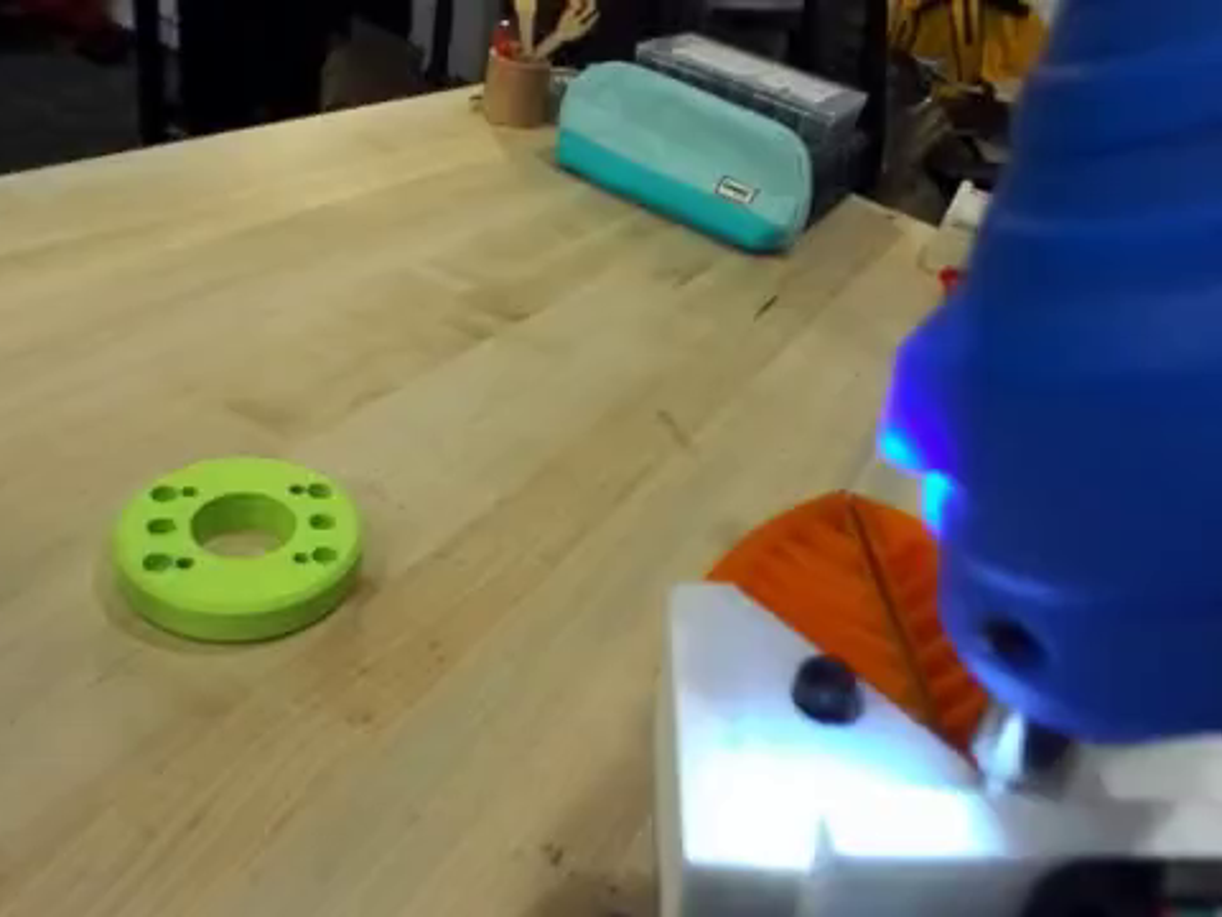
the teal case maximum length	209 millimeters.
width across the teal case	94 millimeters.
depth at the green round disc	318 millimeters.
